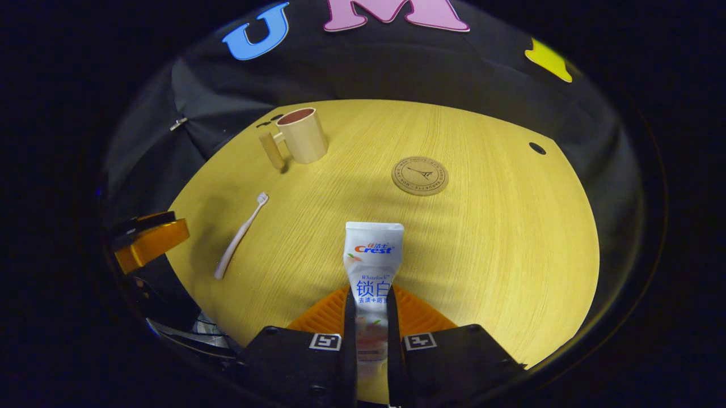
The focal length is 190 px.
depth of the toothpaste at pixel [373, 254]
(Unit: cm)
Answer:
12.9
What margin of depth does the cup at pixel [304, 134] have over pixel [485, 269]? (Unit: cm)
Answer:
9.8
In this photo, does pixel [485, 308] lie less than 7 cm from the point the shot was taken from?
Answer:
no
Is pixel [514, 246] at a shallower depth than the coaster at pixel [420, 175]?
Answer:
yes
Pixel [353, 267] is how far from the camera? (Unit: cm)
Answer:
12.7
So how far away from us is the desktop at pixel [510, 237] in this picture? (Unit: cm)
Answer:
19.0
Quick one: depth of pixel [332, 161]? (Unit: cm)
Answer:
32.1
